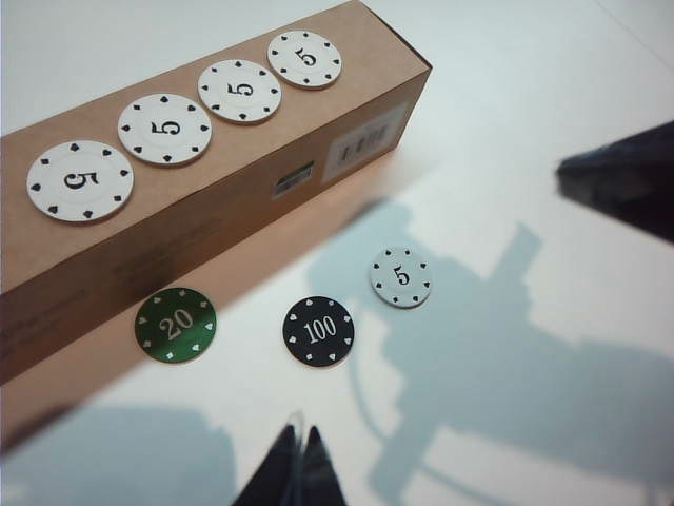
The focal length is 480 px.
Q: fingertips to the box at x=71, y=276 under 0.3 metres?
A: yes
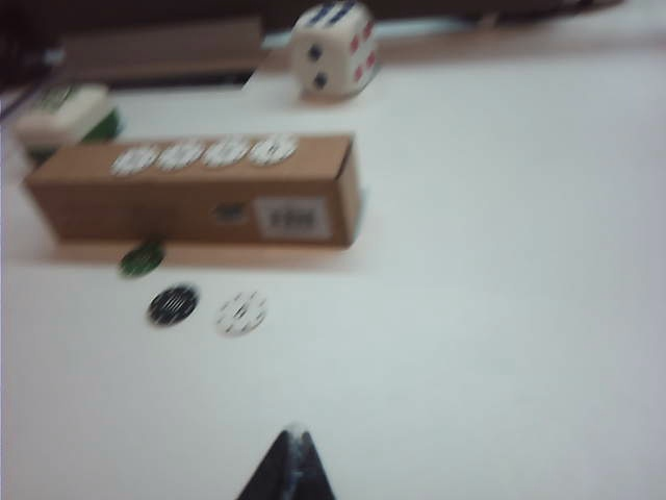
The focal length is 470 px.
Q: fingertips to the black chip at x=174, y=304 under 0.7 metres?
A: yes
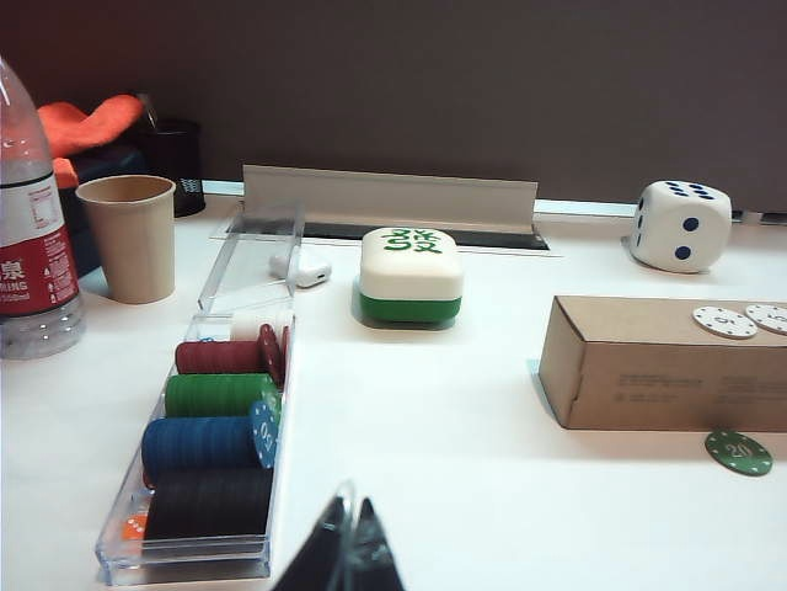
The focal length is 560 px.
Q: fingertips to the box at x=627, y=363 under 0.6 metres?
A: yes
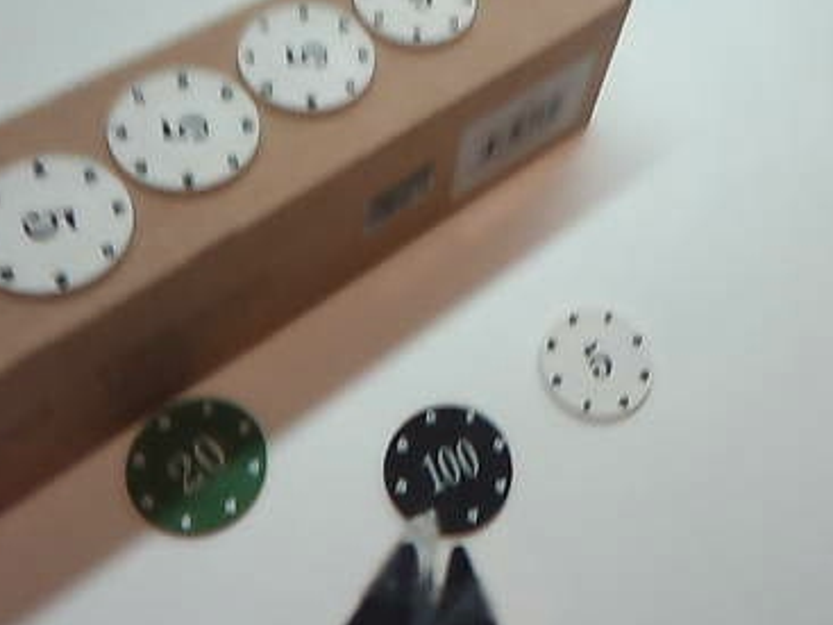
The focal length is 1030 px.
Q: fingertips to the black chip at x=450, y=462 under 0.4 metres?
A: yes
